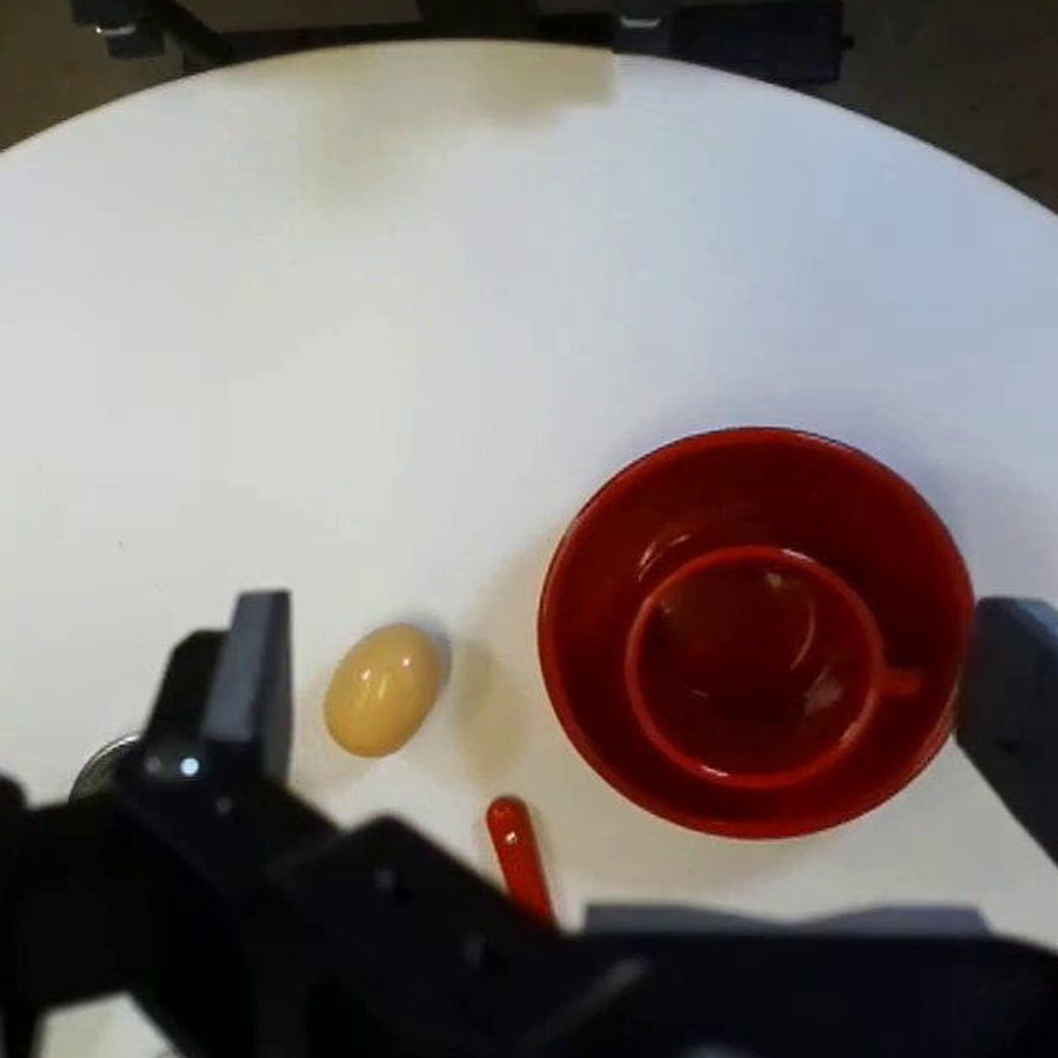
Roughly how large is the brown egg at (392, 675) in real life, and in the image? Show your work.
Actual size ≈ 6.2 cm
Edge pixels: (344, 748), (422, 630)
Size in the image = √((422 − 344)² + (748 − 630)²) = 141 px
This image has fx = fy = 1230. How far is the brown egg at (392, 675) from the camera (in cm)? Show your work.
Depth = focal length × actual size ÷ size in the image = 1230 × 6.2 ÷ 141 = 54.1 cm
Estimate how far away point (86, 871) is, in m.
0.112
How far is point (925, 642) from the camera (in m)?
0.457
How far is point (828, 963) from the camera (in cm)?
9.4
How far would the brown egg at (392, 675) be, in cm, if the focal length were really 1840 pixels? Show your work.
Depth = focal length × actual size ÷ size in the image = 1840 × 6.2 ÷ 141 = 80.9 cm
